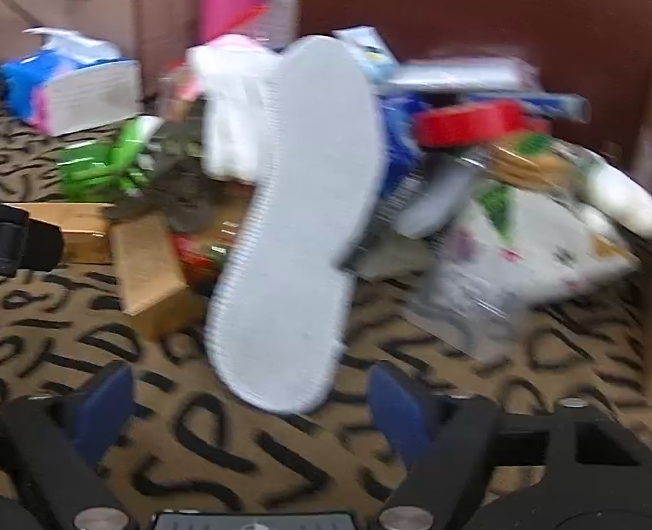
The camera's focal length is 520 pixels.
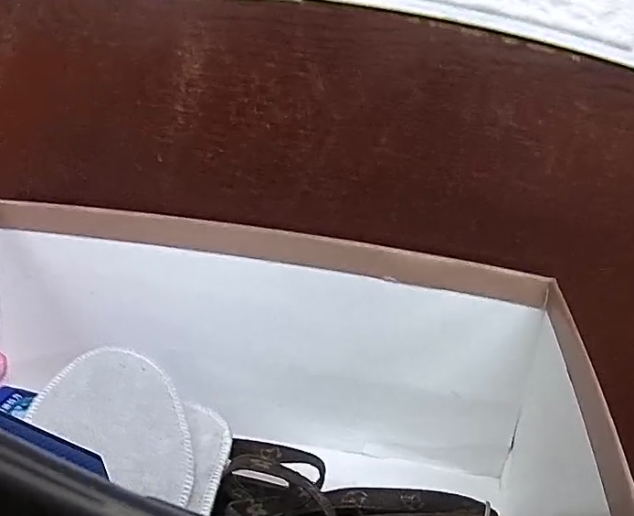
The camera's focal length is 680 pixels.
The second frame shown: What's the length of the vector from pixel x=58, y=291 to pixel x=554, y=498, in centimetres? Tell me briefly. roughly 27.4 cm
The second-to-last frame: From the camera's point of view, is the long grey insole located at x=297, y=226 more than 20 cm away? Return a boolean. True
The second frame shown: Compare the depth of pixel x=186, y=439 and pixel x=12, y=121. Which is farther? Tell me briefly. Pixel x=12, y=121 is farther.
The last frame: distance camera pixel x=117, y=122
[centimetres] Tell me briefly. About 34.4 cm.
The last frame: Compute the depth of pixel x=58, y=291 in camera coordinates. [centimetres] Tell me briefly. Pixel x=58, y=291 sits about 35.9 cm away.
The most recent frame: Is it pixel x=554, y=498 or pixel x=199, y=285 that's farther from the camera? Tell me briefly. Pixel x=199, y=285 is the farther one.
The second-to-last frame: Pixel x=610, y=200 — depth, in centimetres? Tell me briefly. Close to 25.3 cm.
